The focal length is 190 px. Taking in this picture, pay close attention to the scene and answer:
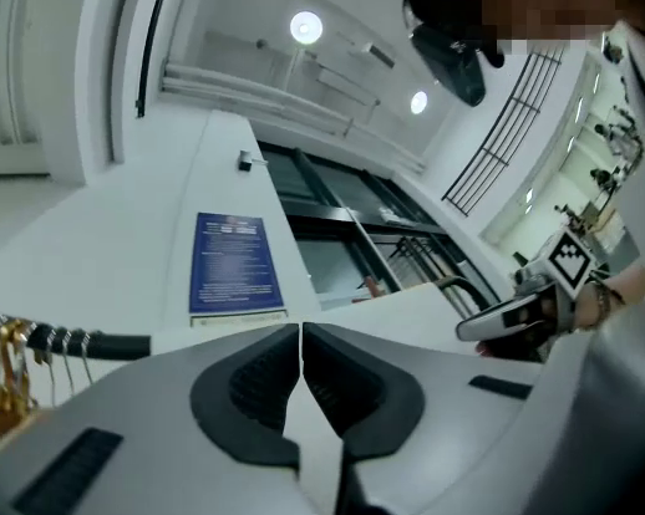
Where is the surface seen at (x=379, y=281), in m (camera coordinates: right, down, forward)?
(0.492, 0.215, 1.636)

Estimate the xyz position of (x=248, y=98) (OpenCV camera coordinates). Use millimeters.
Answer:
(-1060, -2348, 2068)

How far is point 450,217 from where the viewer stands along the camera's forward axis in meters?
3.585

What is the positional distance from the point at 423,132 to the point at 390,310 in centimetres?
612.1

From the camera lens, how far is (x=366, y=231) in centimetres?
202.1

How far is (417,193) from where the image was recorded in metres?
4.068

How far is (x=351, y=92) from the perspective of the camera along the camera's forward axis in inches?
119.37

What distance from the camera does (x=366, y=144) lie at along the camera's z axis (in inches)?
147.96

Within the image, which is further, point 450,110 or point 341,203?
point 450,110

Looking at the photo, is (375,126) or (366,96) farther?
(375,126)

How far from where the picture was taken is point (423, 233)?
9.289 feet

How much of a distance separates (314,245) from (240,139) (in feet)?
4.071

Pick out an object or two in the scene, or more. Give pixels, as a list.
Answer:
- rail (108, 345)

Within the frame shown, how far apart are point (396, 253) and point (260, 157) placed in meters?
1.737

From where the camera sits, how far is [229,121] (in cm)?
176.3

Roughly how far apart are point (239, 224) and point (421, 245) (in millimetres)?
2287

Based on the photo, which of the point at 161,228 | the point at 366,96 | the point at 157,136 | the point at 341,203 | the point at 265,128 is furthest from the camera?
the point at 366,96

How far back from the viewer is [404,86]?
3178 millimetres
